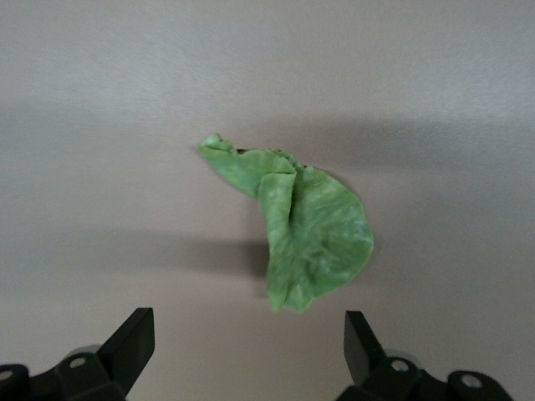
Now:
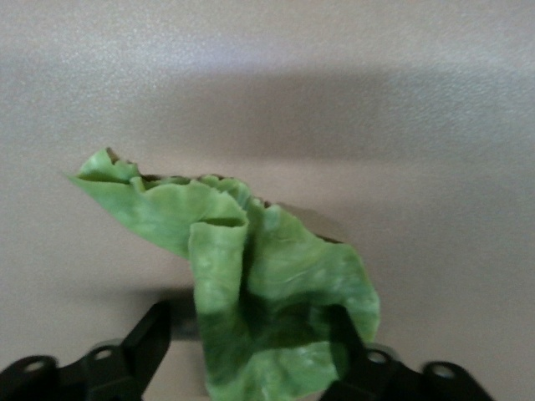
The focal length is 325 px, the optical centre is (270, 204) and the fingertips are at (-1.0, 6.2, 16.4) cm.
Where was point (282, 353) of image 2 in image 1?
[312, 263]
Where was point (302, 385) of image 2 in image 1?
[322, 286]
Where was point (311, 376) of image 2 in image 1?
[328, 280]
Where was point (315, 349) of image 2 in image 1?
[331, 262]
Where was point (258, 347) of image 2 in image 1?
[297, 256]
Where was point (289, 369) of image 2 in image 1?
[315, 274]
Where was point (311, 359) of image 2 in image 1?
[329, 268]
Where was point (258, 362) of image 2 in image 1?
[297, 267]
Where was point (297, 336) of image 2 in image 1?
[321, 252]
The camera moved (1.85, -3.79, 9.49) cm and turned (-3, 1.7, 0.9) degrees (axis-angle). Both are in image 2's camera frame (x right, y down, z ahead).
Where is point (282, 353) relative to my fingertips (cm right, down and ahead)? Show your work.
In image 1: (312, 263)
Lens distortion: small
With the camera's turn undone = (312, 263) rotated by (3, -1.7, -0.9) degrees = (303, 245)
Parallax in y = 245 - 353 = -108 px
Pixels from centre = 245 - 204 = 41 px
Depth = (focal length × move down - pixels from centre × move ahead) / parallax = (325 × (-3.79) - 41 × 9.49) / (-108) = (-1231.75 - 389.09) / (-108) = -1620.84 / (-108) = 15.0 cm
Right of the camera = (x - centre x) × depth / focal length = (282 - 270) × 15.0 / 325 = 0.6 cm
Down from the camera = (y - centre y) × depth / focal length = (353 - 204) × 15.0 / 325 = 6.9 cm
From the fingertips = (right, down, depth) - fingertips = (0.6, 6.9, 15.0) - (-1.0, 6.2, 16.4) = (1.6, 0.7, -1.4) cm
Would the fingertips close on that exact spot? yes
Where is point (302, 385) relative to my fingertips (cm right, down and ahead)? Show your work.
In image 1: (322, 286)
Lens distortion: small
With the camera's turn undone = (322, 286) rotated by (3, -1.7, -0.9) degrees = (313, 267)
Parallax in y = 267 - 385 = -118 px
Pixels from centre = 267 - 204 = 63 px
Depth = (focal length × move down - pixels from centre × move ahead) / parallax = (325 × (-3.79) - 63 × 9.49) / (-118) = (-1231.75 - 597.87) / (-118) = -1829.62 / (-118) = 15.5 cm
Right of the camera = (x - centre x) × depth / focal length = (302 - 270) × 15.5 / 325 = 1.5 cm
Down from the camera = (y - centre y) × depth / focal length = (385 - 204) × 15.5 / 325 = 8.6 cm
From the fingertips = (right, down, depth) - fingertips = (1.5, 8.6, 15.5) - (-1.0, 6.2, 16.4) = (2.5, 2.4, -0.9) cm
Would the fingertips close on that exact spot? no
